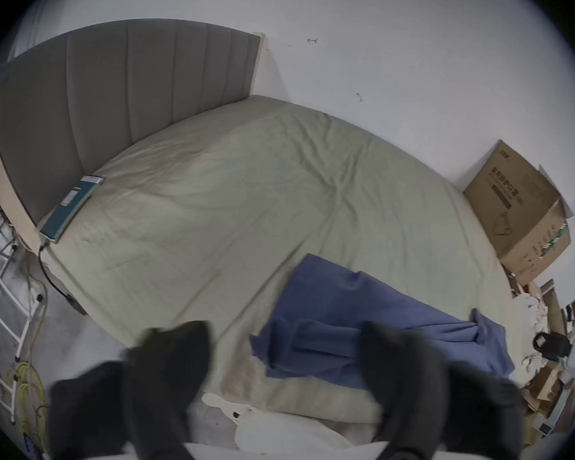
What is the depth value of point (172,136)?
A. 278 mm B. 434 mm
B. 434 mm
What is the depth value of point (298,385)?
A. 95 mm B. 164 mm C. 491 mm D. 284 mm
B. 164 mm
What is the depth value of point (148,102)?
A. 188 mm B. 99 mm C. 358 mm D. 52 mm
C. 358 mm
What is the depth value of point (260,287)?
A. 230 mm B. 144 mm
A. 230 mm
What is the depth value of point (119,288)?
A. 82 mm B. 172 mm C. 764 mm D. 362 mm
B. 172 mm
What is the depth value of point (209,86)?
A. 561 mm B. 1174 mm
A. 561 mm
